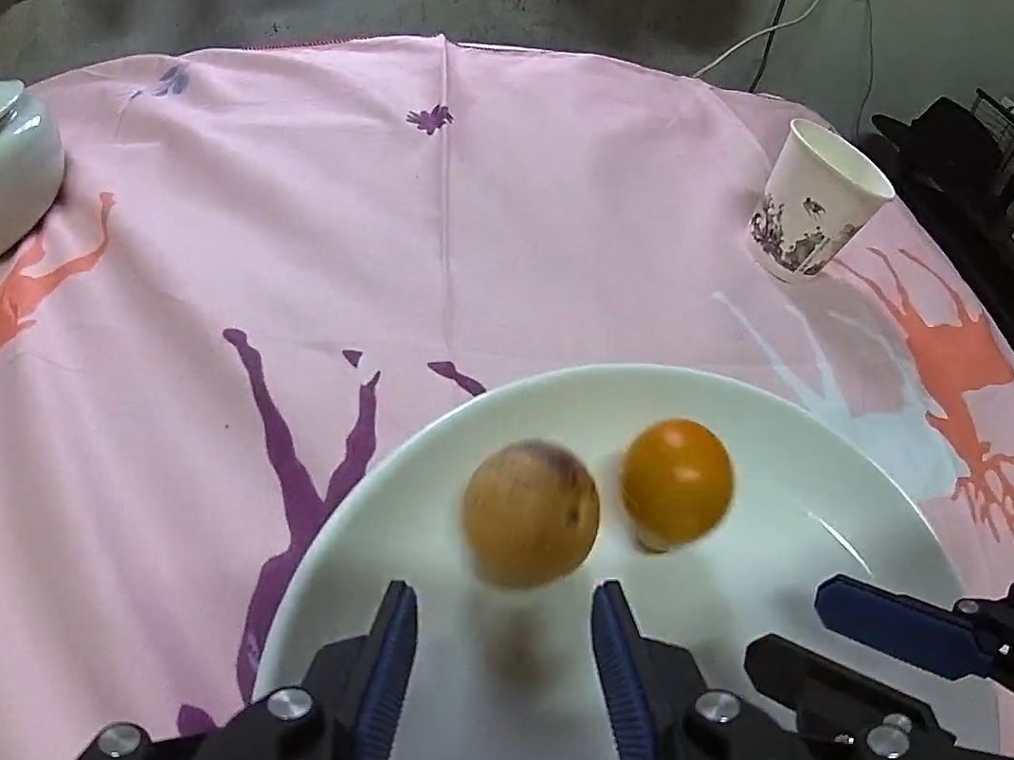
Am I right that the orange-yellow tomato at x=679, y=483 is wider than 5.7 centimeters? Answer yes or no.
no
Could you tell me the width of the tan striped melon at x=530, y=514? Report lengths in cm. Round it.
4 centimeters
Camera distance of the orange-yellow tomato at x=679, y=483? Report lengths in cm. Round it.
16 centimeters
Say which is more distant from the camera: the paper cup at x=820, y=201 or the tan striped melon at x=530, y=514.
the paper cup
